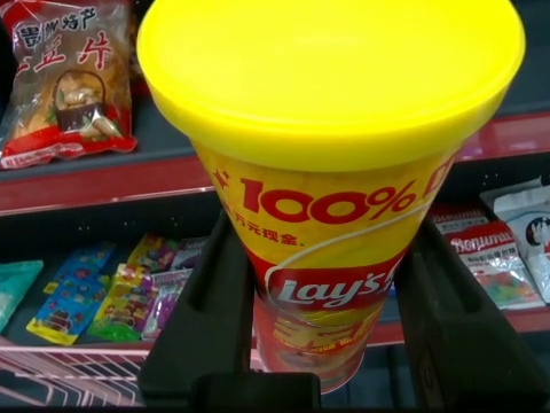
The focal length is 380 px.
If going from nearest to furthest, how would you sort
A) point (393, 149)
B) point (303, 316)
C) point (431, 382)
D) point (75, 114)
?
point (393, 149)
point (431, 382)
point (303, 316)
point (75, 114)

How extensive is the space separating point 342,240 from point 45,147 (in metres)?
0.481

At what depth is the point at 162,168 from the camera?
415 millimetres

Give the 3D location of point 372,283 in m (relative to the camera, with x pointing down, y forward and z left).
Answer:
(0.018, 0.087, -0.024)

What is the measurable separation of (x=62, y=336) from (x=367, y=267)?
0.857 m

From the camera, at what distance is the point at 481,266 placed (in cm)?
66.5

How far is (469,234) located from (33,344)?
910 millimetres

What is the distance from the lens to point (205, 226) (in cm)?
89.7

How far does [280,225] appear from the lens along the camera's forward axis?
0.221 feet

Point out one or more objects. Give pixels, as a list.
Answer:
- pink cart (30, 373)

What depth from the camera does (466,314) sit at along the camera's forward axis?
7.3 cm

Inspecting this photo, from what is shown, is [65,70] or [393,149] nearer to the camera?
[393,149]

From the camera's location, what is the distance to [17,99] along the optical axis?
1.551ft

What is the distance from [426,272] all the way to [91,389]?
2.188 feet

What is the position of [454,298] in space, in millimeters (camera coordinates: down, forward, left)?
(20, 79, -39)

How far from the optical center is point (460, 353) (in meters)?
0.066

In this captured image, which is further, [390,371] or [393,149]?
[390,371]

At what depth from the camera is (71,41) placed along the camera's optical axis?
46.8 centimetres
